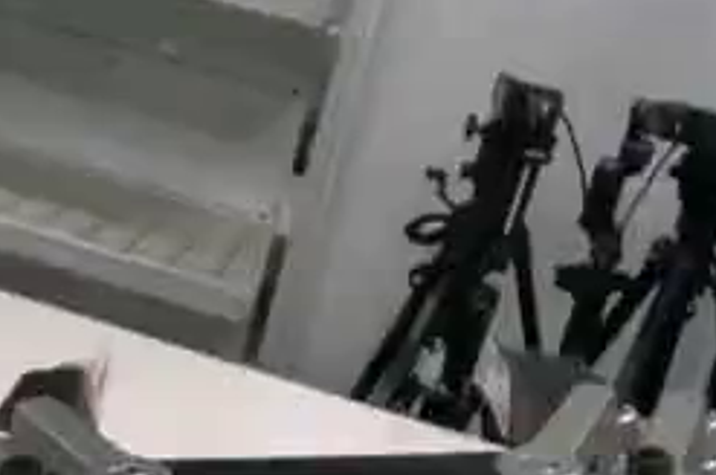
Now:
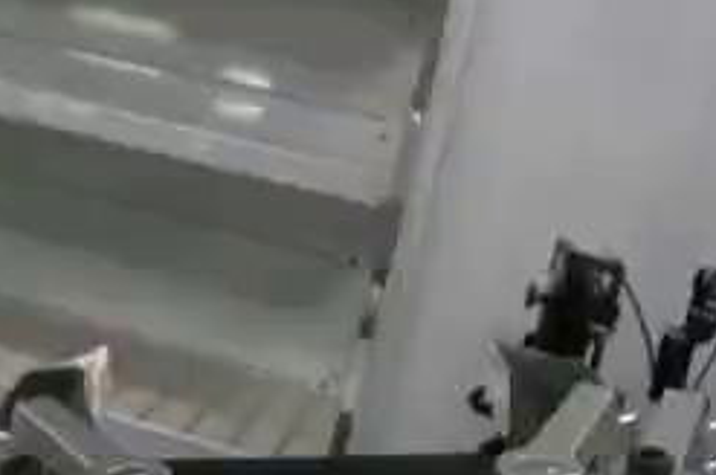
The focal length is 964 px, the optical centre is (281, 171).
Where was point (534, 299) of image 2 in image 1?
[473, 131]
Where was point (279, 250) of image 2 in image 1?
[222, 79]
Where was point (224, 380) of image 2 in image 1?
[165, 207]
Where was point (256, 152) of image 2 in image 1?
out of view
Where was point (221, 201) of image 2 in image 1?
[163, 28]
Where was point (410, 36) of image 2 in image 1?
out of view
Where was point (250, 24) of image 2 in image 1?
out of view
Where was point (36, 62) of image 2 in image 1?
out of view
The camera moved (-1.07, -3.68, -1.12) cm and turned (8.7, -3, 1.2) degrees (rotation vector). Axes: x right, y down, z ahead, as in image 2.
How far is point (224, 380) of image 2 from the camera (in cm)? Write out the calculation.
Match in image 1: (165, 207)
Lens distortion: small
With the camera's turn undone = (165, 207) rotated by (-8.7, 3, -1.2) degrees = (217, 357)
Disparity in y = 357 − 380 = -23 px
Pixels from centre = 357 − 171 = 186 px
Depth = (focal length × move down − pixels from centre × move ahead) ÷ disparity = (964 × (-3.68) − 186 × (-1.12)) ÷ (-23) = (-3547.52 − (-208.32)) ÷ (-23) = -3339.2 ÷ (-23) = 145.2 cm
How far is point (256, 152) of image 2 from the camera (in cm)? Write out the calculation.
Match in image 1: out of view, so can't triangulate
Estimated depth ≈ 115.3 cm
